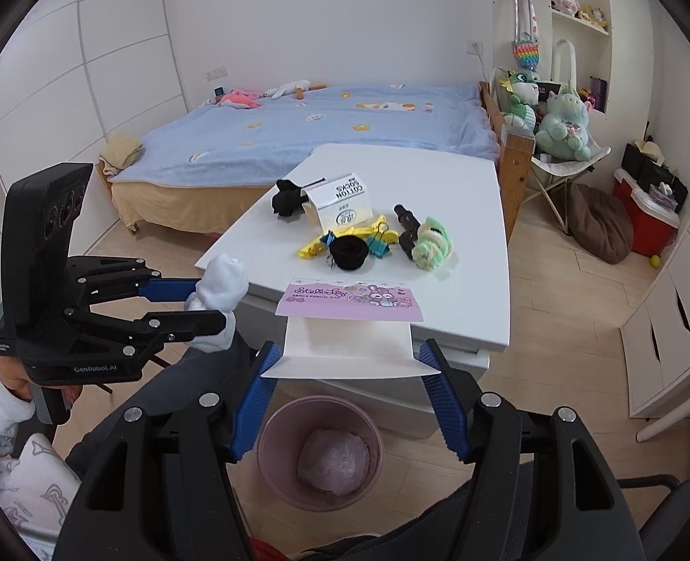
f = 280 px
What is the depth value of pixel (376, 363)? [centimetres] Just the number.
11.3
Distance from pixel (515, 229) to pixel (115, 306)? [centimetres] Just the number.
184.4
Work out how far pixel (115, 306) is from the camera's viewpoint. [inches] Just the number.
38.4
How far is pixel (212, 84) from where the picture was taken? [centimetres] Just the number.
163.0
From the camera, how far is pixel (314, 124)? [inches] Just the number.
36.5
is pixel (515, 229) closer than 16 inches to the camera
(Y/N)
N.
